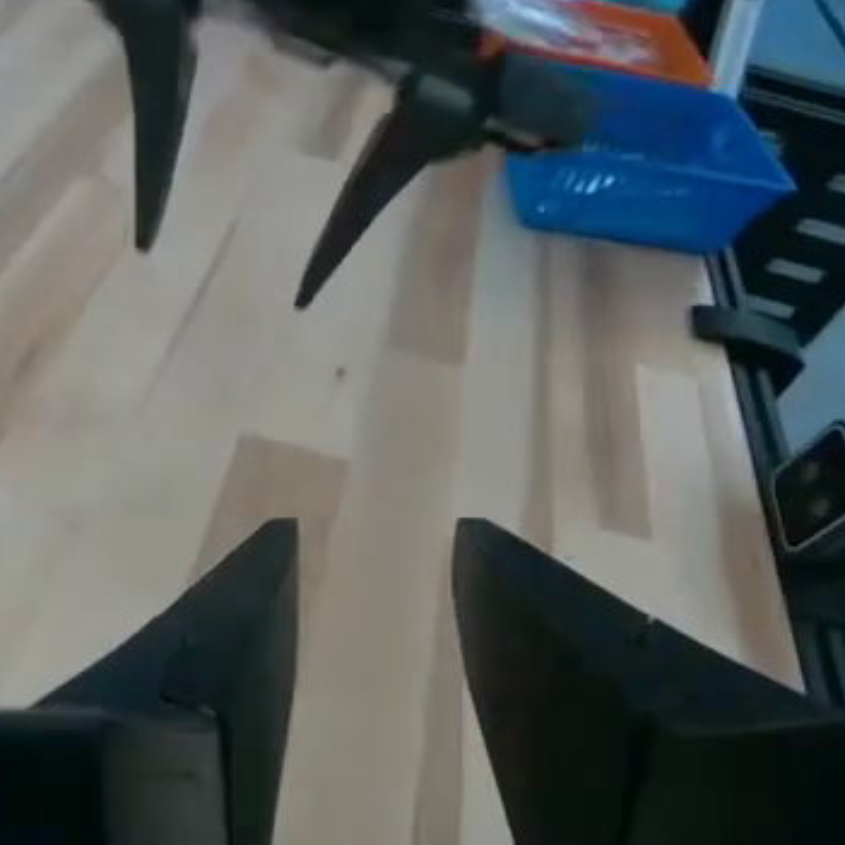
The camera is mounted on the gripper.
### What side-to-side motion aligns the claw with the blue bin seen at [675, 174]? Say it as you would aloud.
nineteen centimetres right

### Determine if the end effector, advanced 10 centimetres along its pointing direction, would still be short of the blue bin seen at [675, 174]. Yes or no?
yes

